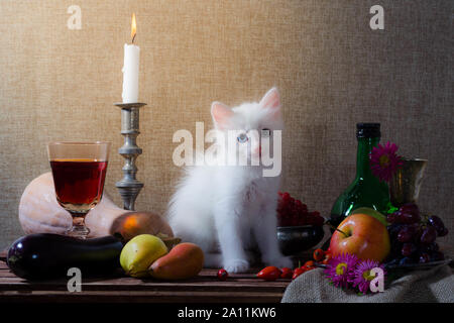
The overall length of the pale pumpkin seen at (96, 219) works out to 0.205 metres.
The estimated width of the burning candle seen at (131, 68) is 0.020 metres.
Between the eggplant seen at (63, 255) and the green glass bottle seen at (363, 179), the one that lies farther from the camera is the green glass bottle.
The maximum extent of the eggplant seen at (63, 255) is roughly 0.125 metres.
